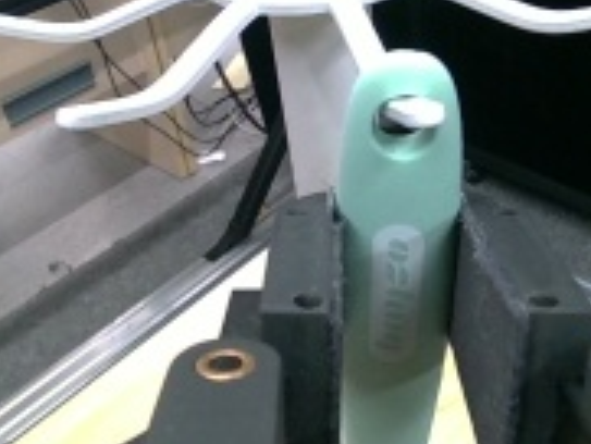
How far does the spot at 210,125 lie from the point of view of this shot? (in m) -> About 2.035 m
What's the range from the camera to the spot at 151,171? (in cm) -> About 193.4 cm
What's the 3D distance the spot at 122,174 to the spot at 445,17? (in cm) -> About 97.5 cm
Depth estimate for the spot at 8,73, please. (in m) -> About 1.455 m
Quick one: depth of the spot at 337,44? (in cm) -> About 12.6 cm
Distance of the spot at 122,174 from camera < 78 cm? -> No
